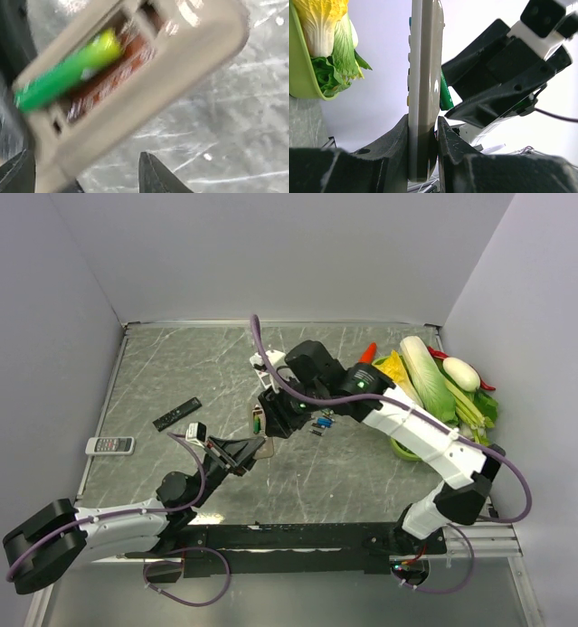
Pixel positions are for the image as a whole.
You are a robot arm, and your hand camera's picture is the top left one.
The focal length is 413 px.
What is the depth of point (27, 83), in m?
0.17
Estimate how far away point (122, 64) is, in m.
0.15
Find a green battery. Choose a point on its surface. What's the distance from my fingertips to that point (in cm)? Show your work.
Where the fingertips would meet: at (83, 162), depth ≈ 14.9 cm
Green battery: at (67, 70), depth ≈ 15.1 cm
Forward = object depth − fingertip depth = 15.1 − 14.9 = 0.2 cm
Right of the fingertips ≈ -0.6 cm
Down from the fingertips ≈ -3.3 cm
Straight-line distance = √(forward² + right² + down²) = √(0.2² + (-0.6)² + (-3.3)²) = 3.4 cm
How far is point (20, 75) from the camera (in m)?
0.19
